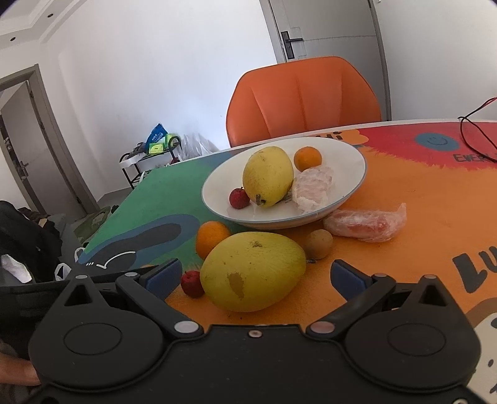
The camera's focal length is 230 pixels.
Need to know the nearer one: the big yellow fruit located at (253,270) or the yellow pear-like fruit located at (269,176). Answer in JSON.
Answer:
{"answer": "big yellow fruit"}
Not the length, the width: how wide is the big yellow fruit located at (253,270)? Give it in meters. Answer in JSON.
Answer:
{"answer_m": 0.08}
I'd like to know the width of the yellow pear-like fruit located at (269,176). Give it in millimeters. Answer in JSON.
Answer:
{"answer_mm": 64}
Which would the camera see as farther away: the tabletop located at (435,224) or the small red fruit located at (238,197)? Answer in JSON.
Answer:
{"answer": "small red fruit"}
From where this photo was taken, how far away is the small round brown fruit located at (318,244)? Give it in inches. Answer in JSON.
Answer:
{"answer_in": 8}
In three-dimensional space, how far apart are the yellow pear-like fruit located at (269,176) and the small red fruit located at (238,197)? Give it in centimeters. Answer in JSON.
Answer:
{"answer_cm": 5}
